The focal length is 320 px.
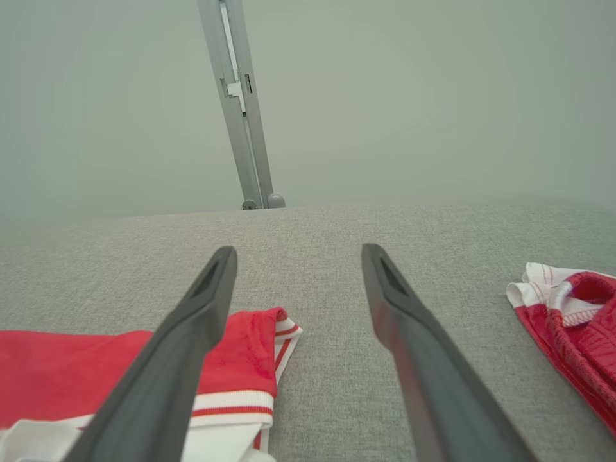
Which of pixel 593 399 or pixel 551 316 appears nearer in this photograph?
pixel 593 399

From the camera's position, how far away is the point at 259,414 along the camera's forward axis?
165 millimetres

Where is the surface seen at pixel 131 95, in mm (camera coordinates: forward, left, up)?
(634, 371, 287)

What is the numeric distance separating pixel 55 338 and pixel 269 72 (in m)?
0.564

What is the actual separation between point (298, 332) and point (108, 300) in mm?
181

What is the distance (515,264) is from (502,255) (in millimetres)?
16

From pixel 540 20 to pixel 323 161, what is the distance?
0.445 m

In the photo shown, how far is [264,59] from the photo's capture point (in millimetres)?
599

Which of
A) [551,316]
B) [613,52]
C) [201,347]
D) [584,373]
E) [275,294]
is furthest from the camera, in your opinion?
[613,52]

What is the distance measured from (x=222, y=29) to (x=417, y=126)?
16.52 inches

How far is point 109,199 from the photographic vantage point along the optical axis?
2.535ft

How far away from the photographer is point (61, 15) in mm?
558

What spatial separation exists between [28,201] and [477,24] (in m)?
1.113

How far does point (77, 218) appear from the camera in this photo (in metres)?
0.810

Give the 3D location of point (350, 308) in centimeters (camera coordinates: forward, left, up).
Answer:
(24.2, -3.1, -5.9)

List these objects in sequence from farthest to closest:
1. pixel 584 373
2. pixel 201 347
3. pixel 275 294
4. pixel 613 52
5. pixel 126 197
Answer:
pixel 126 197 > pixel 613 52 > pixel 275 294 > pixel 584 373 > pixel 201 347

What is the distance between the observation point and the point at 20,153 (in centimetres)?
71.6

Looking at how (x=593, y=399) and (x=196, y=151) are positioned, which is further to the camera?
(x=196, y=151)

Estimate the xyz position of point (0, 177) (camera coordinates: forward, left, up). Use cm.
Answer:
(75.6, 81.2, 14.2)

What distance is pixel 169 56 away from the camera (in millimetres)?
592

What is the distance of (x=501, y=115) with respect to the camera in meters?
0.625

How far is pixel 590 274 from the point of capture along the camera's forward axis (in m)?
0.198

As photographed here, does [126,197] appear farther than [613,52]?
Yes
